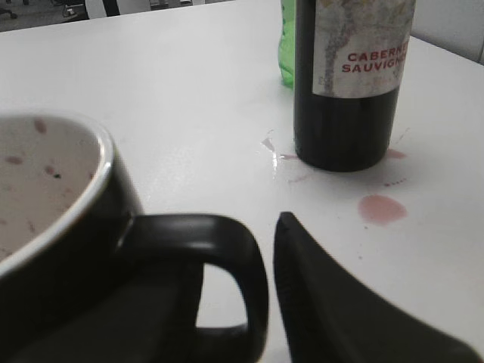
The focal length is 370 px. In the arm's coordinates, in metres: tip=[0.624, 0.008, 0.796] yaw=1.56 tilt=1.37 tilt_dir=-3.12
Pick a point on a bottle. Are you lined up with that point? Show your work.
Bottle: pixel (352, 41)
Spot straight below the gripper: (254, 318)
Offset right in the image ≈ 0.058 m
Offset up in the image ≈ 0.092 m
Image right, in the arm's axes = (cos(yaw), sin(yaw)) = (cos(1.56), sin(1.56)) = (0.011, 1.000)
Image up, in the arm's axes = (-sin(yaw), cos(yaw)) = (-1.000, 0.011)
Move = offset right × image right + offset up × image up = 0.058 × (0.011, 1.000) + 0.092 × (-1.000, 0.011) = (-0.091, 0.059) m
Target = tip + move = (0.624, 0.008) + (-0.091, 0.059) = (0.533, 0.067) m
Length of the move = √((-0.091)² + 0.059²) = 0.108 m
Lined up (within 0.02 m)? 0.108 ≥ 0.02, so no
